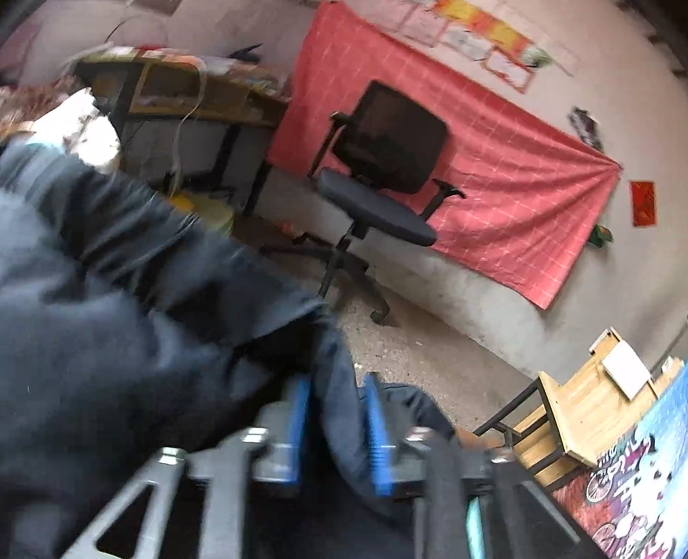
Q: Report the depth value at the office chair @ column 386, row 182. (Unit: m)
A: about 1.270 m
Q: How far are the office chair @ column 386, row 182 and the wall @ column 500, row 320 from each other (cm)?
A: about 107.8 cm
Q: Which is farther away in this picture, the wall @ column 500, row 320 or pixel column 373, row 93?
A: the wall @ column 500, row 320
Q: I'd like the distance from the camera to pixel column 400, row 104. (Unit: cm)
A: about 108.7 cm
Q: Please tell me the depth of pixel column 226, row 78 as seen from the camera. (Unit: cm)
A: about 66.2 cm
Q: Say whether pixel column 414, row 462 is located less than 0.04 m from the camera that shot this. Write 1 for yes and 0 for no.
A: 0
